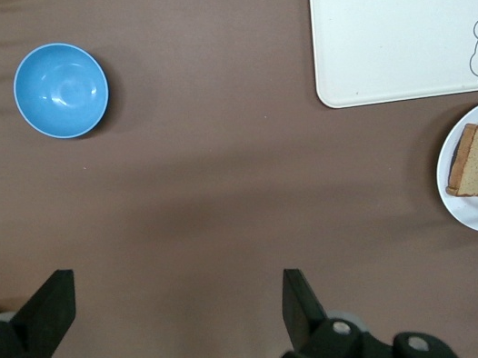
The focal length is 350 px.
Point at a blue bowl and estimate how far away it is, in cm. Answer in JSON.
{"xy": [60, 84], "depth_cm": 53.3}
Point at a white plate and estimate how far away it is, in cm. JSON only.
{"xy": [470, 210], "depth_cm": 56.7}
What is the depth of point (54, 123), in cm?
53.2
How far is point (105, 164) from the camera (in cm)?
56.8
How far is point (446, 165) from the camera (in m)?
0.549
